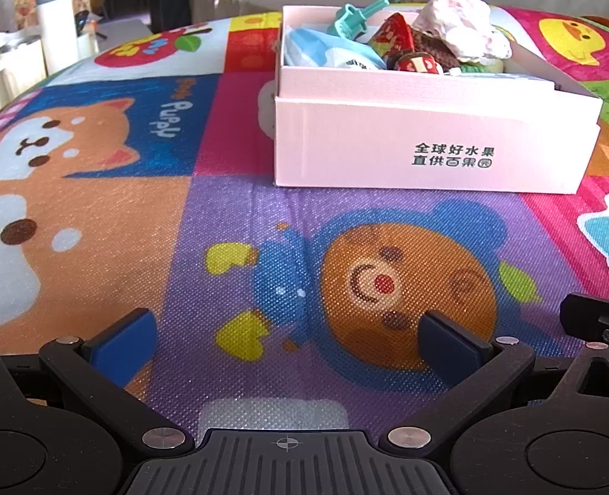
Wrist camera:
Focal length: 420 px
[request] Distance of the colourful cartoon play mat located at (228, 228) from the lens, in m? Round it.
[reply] ~0.20 m
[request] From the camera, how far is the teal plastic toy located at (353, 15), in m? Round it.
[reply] ~0.30 m
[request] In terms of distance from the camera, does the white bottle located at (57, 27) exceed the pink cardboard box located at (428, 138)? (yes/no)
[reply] yes
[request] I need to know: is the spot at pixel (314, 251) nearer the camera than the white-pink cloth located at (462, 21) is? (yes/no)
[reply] yes
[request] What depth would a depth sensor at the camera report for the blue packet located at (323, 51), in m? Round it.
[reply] ~0.23 m
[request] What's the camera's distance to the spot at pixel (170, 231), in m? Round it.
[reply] ~0.20 m
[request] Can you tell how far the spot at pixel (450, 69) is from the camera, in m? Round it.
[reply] ~0.27 m
